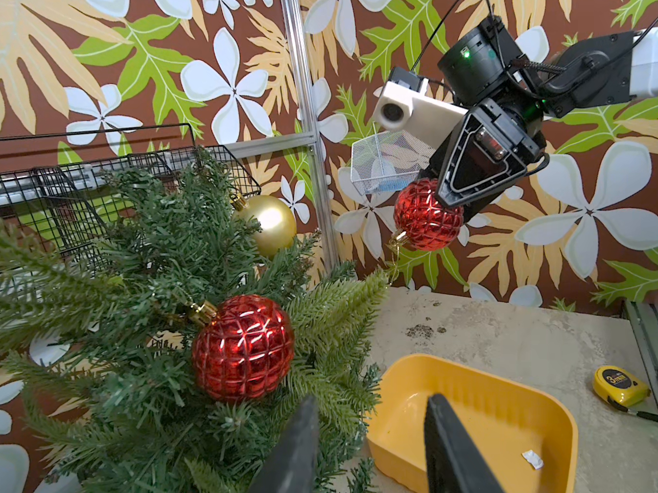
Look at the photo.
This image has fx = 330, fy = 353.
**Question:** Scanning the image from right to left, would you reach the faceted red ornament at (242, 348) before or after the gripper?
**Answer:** After

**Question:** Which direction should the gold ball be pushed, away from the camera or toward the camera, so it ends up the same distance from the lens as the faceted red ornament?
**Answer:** Toward the camera

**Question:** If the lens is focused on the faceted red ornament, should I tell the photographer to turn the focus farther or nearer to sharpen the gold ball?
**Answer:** Farther

